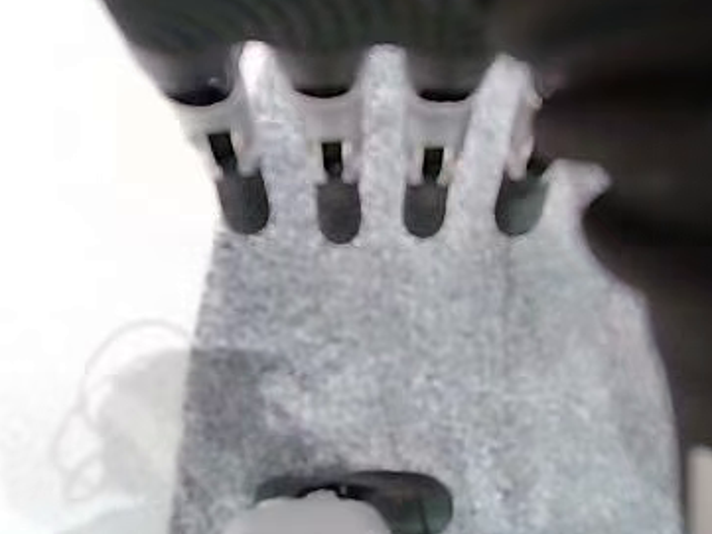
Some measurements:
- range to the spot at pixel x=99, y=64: 66.1cm
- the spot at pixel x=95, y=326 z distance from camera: 60.0cm
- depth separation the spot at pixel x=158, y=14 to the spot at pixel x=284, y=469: 50.1cm
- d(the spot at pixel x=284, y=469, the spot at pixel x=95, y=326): 22.8cm
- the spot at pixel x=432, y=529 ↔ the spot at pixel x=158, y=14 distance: 57.0cm
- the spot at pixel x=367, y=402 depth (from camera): 61.5cm
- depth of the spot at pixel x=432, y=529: 56.8cm
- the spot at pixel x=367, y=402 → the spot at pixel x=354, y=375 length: 3.2cm
